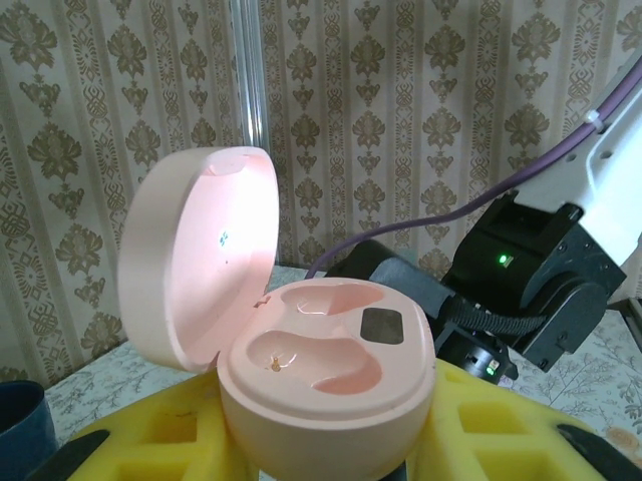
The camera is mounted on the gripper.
Relative to the camera, pixel column 484, row 35 sits at a depth of 26 inches.
As for pixel column 141, row 45 and pixel column 292, row 55, the farther away is pixel column 292, row 55.
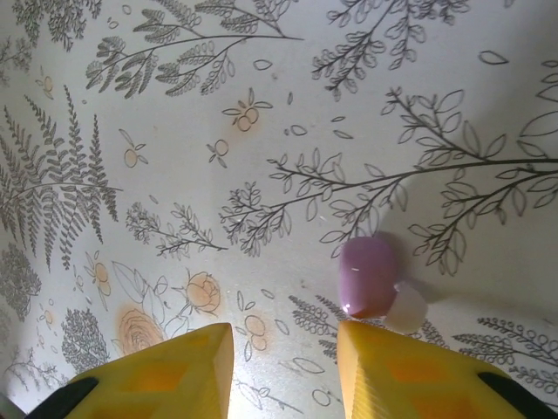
Relative to the camera, pixel column 263, row 76 sits at a depth of 4 inches.
As for pixel column 125, row 168 and pixel column 213, row 154, the farther away is pixel column 125, row 168.
